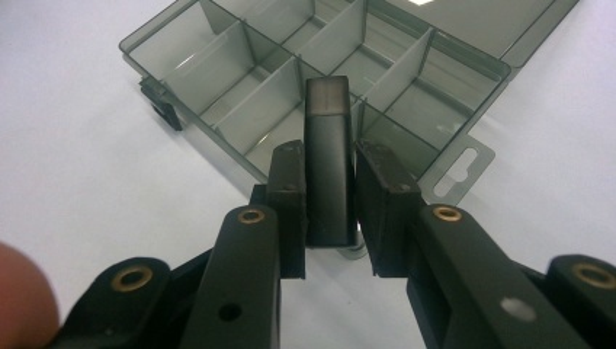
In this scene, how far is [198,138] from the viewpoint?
0.699 feet

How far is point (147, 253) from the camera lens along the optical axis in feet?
0.610

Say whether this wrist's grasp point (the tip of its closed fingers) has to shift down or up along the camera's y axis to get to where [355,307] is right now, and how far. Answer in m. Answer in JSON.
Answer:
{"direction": "down", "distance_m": 0.063}

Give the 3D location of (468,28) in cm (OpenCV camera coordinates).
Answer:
(11.6, -10.5, 22.7)

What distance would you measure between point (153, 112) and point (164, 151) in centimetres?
3.6

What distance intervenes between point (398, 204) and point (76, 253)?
0.665ft

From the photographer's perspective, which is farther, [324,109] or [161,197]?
[161,197]

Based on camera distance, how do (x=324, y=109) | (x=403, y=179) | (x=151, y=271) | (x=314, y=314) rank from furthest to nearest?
(x=314, y=314), (x=324, y=109), (x=403, y=179), (x=151, y=271)

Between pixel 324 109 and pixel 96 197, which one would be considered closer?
pixel 324 109

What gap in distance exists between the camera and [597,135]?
0.614ft

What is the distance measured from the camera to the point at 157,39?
0.673 feet

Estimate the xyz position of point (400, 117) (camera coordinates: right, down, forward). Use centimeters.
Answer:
(6.0, -3.7, 20.5)

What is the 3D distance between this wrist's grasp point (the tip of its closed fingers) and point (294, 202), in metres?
0.036

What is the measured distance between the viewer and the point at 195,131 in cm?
21.6

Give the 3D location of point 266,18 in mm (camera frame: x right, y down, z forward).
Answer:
(-27, -102, 206)

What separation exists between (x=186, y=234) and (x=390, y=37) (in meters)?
0.186

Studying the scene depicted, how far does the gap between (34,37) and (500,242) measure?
0.388m

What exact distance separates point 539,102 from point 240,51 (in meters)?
0.196

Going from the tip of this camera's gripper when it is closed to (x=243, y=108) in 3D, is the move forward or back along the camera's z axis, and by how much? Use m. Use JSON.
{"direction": "forward", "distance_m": 0.061}

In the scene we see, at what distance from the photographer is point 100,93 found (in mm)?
239

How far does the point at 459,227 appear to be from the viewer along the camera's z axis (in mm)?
69

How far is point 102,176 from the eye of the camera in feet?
0.687

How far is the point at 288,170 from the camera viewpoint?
0.292 ft

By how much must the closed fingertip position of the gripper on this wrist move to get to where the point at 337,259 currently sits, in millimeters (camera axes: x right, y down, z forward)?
(8, 40, 62)

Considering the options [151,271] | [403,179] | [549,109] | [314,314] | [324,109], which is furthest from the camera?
[549,109]

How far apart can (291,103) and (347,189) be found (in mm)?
119

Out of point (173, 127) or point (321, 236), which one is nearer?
point (321, 236)
